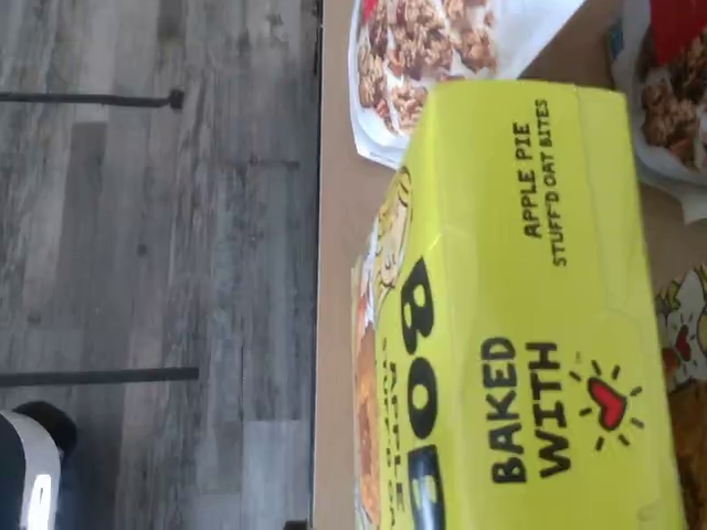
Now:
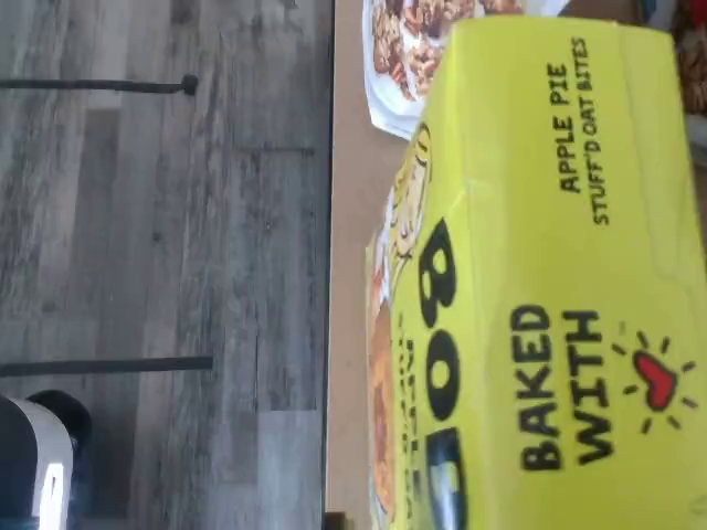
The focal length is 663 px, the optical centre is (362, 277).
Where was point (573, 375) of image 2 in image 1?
[536, 399]
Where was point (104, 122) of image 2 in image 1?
[90, 135]
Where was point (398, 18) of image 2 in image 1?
[382, 59]
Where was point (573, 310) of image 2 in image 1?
[536, 342]
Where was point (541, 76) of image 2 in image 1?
[508, 134]
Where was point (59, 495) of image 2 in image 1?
[46, 505]
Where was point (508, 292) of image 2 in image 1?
[479, 325]
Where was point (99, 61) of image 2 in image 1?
[86, 75]
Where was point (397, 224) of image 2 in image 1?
[381, 254]
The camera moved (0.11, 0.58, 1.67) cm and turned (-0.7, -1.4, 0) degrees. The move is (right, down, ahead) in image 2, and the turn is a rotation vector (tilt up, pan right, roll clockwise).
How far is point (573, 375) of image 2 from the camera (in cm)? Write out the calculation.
In image 1: (536, 399)
Lens distortion: small
With the camera's turn undone = (536, 399) rotated by (0.7, 1.4, 0) degrees = (553, 391)
Shift in x = 553 - 573 = -20 px
Pixels from centre = 553 - 362 = 191 px
Depth = (focal length * move right - pixels from centre * move ahead) / shift = (663 * 0.11 - 191 * 1.67) / (-20) = (72.93 - 318.97) / (-20) = -246.04 / (-20) = 12.3 cm
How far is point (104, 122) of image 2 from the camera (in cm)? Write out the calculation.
In image 1: (90, 135)
Lens distortion: small
With the camera's turn undone = (90, 135) rotated by (0.7, 1.4, 0) degrees = (108, 128)
Shift in y = 128 - 122 = 6 px, too small to triangulate
Depth ~ 108.9 cm
